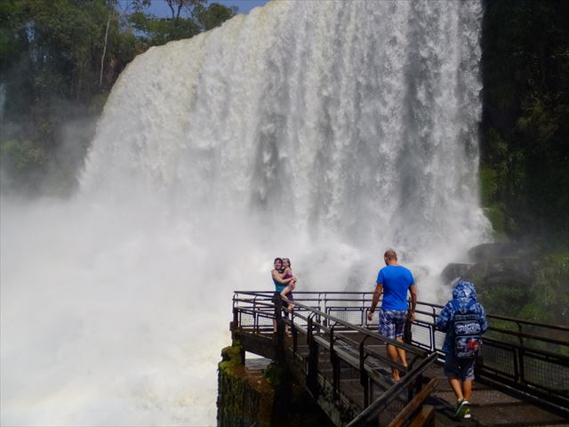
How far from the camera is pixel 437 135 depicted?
739 inches

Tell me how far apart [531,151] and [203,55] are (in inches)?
653

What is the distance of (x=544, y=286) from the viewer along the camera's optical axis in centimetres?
1329

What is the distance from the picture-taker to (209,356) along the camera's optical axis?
585 inches

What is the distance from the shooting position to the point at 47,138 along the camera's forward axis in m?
41.6

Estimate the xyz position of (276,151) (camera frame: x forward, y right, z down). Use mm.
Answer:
(23891, -333, -2725)

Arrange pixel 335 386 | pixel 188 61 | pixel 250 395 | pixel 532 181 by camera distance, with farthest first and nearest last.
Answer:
pixel 188 61
pixel 532 181
pixel 250 395
pixel 335 386

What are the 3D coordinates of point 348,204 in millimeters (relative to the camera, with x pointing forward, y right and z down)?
(20516, 2407, -354)

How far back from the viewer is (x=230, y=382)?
968 cm

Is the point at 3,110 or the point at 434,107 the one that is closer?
the point at 434,107

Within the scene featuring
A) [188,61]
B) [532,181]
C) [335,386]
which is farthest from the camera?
[188,61]

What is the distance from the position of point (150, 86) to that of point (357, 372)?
2631cm

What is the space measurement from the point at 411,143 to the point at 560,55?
5374 millimetres

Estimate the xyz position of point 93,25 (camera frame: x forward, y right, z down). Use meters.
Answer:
(41.59, -14.64, -14.44)

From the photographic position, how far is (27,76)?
42125 millimetres

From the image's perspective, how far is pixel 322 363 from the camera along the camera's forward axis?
727 centimetres

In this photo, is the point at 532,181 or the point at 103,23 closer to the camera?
the point at 532,181

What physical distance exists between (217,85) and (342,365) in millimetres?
21168

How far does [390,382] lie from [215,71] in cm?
2304

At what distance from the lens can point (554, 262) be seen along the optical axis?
13859 mm

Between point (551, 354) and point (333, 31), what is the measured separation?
60.0 feet

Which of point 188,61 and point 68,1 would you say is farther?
point 68,1

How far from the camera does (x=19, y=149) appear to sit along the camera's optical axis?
41375mm
